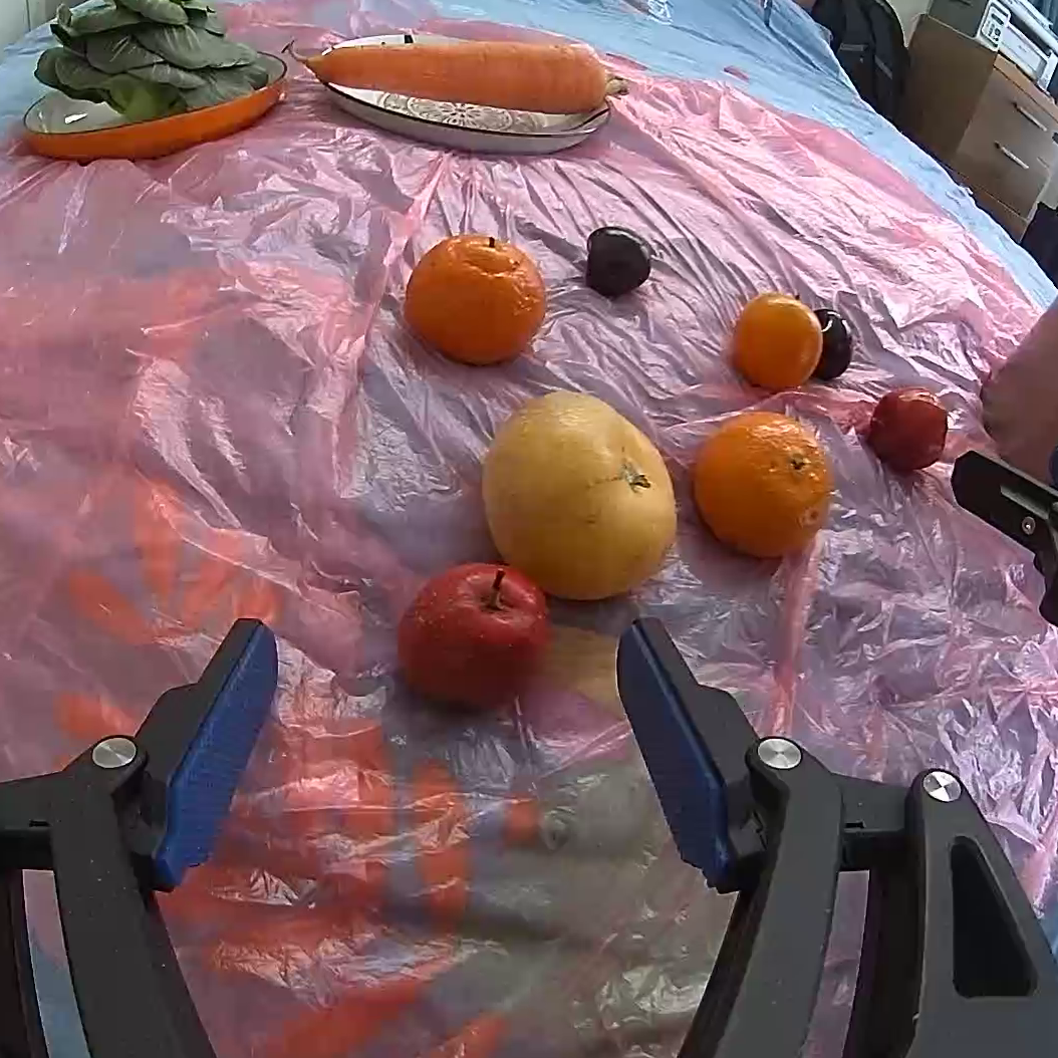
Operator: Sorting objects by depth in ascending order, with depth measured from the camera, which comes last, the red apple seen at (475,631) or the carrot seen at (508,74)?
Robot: The carrot.
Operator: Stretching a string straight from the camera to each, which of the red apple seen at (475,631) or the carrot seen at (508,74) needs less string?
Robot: The red apple.
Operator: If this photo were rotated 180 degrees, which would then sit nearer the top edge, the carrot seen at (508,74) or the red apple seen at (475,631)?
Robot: The red apple.
